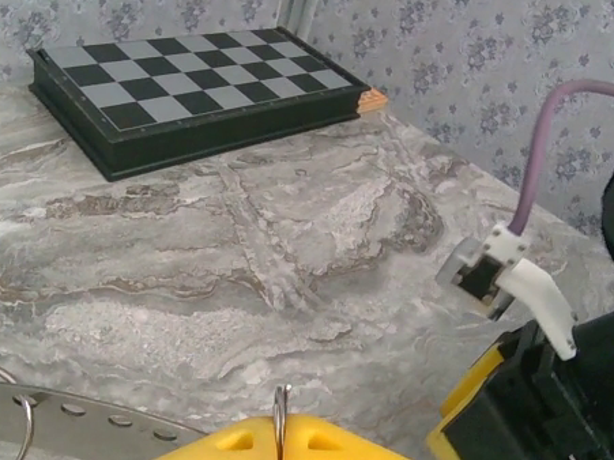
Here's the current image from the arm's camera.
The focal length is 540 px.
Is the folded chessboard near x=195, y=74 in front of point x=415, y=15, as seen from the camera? yes
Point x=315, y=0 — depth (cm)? The depth is 86.4cm.
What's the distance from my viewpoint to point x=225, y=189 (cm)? Depth: 51.7cm.
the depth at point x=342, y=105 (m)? About 0.671m from the camera.
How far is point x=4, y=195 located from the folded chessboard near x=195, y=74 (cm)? About 25.1cm.
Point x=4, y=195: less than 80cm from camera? yes
